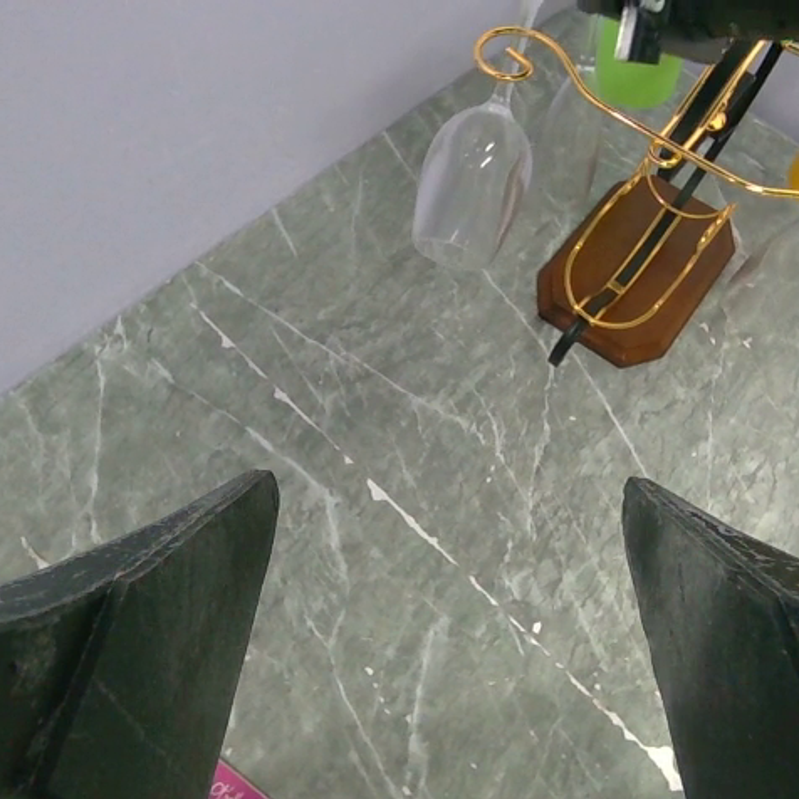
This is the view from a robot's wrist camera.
**What's the lateral misalignment of the gold curled hook located at (x=660, y=141) relative to the jaws (centimeters)? A rough figure will do. Tell me briefly.**
About 11 cm to the right, I think.

**What depth would a depth sensor at the camera report for the gold curled hook located at (x=660, y=141) (centimeters)? A rough figure will do. Tell me briefly.**
Looks like 35 cm.

